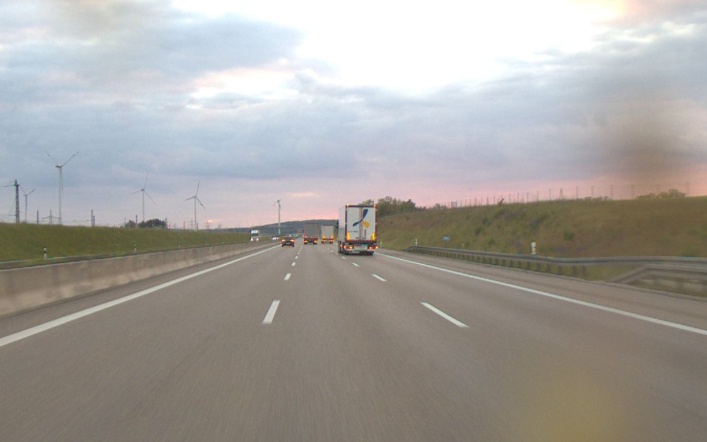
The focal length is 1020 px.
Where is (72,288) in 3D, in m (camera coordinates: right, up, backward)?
(-6.61, -1.51, -23.66)

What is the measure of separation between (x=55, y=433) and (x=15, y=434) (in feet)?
1.02

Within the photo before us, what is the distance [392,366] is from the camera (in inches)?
477

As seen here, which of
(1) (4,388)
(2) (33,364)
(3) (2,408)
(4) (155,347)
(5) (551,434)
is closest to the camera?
(5) (551,434)

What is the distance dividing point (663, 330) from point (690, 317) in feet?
9.51

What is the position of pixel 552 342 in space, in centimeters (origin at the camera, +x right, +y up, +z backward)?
(294, -171, -1511)

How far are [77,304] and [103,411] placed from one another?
13919 millimetres

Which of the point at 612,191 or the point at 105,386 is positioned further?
the point at 612,191

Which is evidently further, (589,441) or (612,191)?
(612,191)

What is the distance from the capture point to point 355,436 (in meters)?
7.81

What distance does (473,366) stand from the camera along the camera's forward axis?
12.2 m

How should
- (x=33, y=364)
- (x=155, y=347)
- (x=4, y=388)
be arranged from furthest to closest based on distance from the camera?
(x=155, y=347) > (x=33, y=364) > (x=4, y=388)

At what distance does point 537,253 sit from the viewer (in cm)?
5298

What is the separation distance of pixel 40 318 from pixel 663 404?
12.4m

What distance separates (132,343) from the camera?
14.4 metres

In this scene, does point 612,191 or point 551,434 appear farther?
point 612,191

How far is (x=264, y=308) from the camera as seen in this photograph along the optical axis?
21630 millimetres

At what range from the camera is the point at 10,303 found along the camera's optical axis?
1874 centimetres

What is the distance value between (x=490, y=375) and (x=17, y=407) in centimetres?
513

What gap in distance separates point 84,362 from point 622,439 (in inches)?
272

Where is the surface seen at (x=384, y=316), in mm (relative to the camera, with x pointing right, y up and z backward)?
(582, -1747, -19435)

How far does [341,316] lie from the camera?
759 inches

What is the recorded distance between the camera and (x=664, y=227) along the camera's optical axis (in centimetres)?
4366
